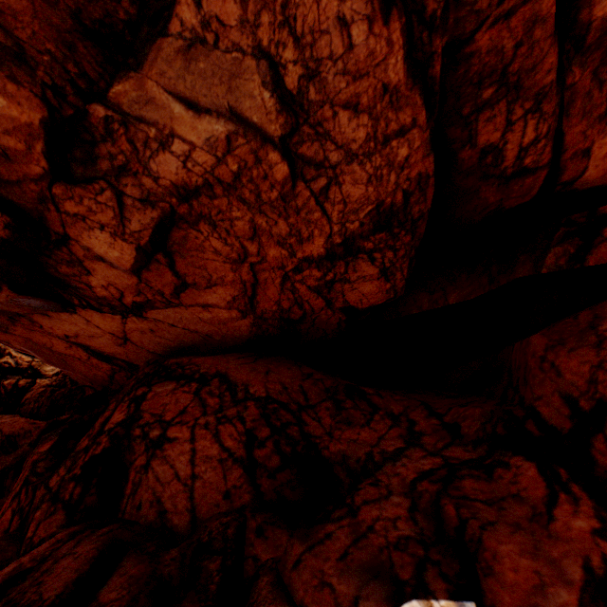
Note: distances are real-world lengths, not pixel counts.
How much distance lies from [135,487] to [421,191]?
7.54 meters

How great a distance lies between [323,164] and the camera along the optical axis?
5648 mm

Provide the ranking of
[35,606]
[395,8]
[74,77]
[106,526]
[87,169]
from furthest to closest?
[87,169], [74,77], [106,526], [395,8], [35,606]

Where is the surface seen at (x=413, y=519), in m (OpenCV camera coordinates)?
(1.49, 2.93, 4.12)

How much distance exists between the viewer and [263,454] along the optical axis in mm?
5387

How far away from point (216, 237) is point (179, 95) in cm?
255

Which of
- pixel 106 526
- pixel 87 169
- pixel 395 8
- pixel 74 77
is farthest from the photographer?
pixel 87 169

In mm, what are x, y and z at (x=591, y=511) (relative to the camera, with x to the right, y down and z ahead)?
(3171, 2294, 3344)

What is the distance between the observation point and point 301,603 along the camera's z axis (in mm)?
3590

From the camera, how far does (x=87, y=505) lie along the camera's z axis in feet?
17.8

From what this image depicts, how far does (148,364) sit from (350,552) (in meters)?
6.35

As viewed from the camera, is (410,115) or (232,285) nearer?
(410,115)

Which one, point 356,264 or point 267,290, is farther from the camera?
point 267,290

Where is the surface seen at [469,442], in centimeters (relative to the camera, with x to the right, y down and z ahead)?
(267, 223, 487)

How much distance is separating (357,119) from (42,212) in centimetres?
672

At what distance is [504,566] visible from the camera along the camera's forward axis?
3416 millimetres

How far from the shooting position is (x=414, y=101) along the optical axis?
16.2 feet

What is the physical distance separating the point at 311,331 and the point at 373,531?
16.8ft

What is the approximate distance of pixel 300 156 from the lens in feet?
18.0

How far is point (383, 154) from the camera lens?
5.35 meters

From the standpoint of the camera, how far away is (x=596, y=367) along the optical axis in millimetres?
3809

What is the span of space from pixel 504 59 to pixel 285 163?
12.5ft

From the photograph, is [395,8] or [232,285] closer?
[395,8]
